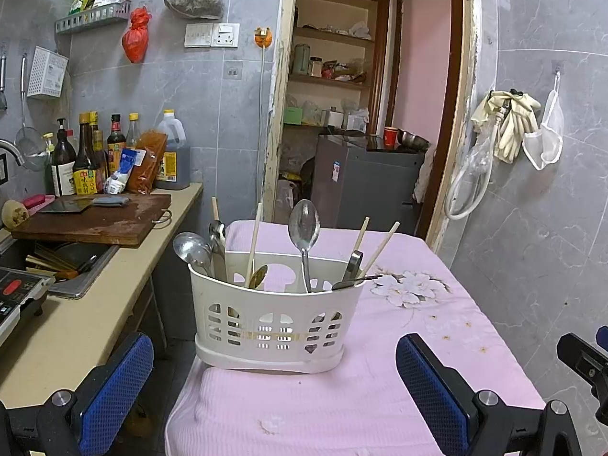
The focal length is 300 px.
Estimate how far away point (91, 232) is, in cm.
52.1
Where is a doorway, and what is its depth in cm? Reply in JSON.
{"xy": [336, 30], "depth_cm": 170.5}
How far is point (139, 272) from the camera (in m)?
0.468
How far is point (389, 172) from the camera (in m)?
1.339
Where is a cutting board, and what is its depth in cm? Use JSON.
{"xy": [126, 225], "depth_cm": 55.9}
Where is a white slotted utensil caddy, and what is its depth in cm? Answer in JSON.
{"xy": [246, 328], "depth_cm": 29.7}
